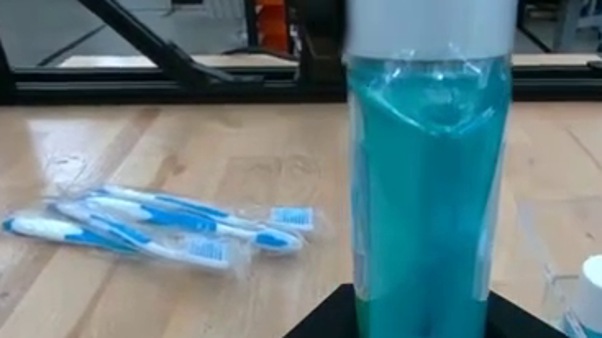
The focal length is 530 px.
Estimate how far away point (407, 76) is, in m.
0.072
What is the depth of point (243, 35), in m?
2.466
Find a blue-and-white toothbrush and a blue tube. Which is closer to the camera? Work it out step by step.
Blue-and-white toothbrush: at (25, 225), depth ≈ 37.0 cm
Blue tube: at (430, 105), depth ≈ 7.2 cm
Compare the depths: 7.2 < 37.0
Closer to the camera: blue tube
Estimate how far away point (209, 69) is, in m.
0.583
